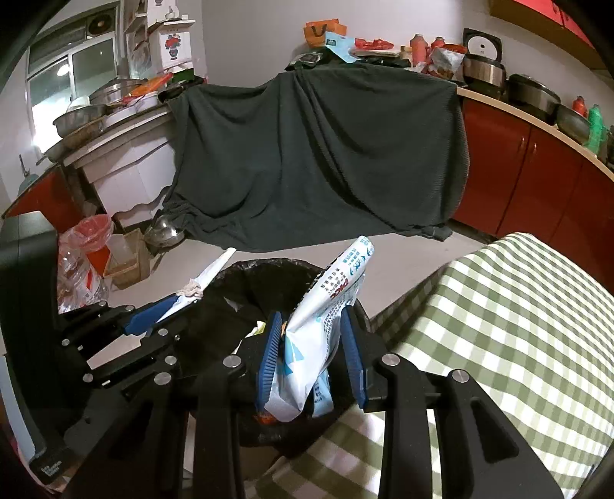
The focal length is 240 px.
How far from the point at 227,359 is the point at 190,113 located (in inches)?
56.12

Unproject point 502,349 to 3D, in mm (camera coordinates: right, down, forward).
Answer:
(155, 74, 133)

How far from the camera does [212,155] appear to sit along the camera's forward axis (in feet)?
3.79

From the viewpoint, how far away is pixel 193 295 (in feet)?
0.58

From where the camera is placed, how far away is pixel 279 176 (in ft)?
4.30

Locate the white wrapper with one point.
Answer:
[215,270]

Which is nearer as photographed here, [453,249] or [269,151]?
[453,249]

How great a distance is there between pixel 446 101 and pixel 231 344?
1.19 meters

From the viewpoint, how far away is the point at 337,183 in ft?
4.29

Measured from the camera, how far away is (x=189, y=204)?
1194 mm

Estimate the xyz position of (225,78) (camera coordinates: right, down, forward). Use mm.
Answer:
(-887, -1866, 1809)

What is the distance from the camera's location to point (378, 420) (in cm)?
11.4

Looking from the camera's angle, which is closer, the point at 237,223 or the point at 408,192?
the point at 408,192

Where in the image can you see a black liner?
(268, 272)

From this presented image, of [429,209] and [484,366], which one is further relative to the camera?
[429,209]

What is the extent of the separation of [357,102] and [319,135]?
0.975 ft

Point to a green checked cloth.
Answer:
[517,326]

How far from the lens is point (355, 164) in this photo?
1.20 m

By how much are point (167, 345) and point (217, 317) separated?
17.9 centimetres

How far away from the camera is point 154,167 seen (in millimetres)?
1100
